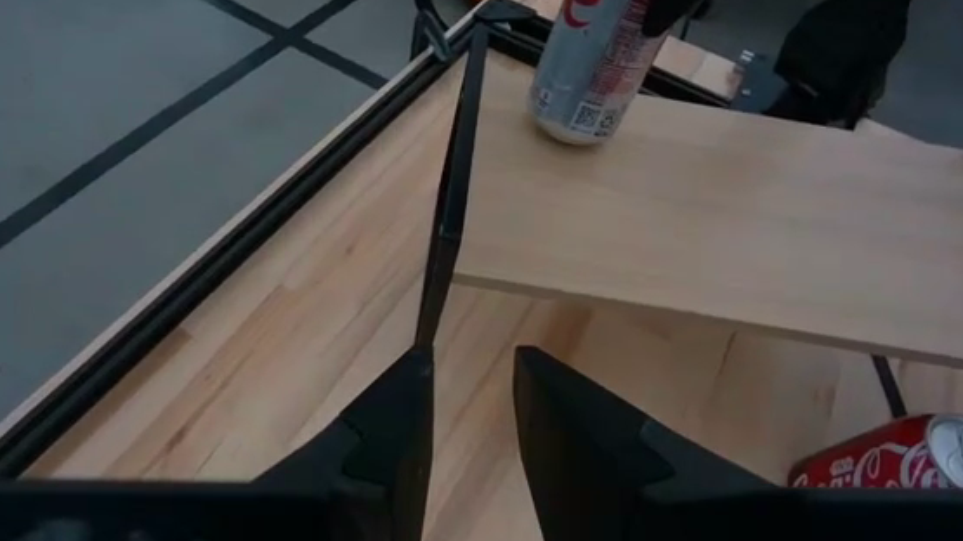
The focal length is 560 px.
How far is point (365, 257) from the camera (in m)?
0.499
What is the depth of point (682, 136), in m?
0.407
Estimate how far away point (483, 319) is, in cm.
47.5
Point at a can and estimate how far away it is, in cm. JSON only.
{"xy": [599, 52], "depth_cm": 32.6}
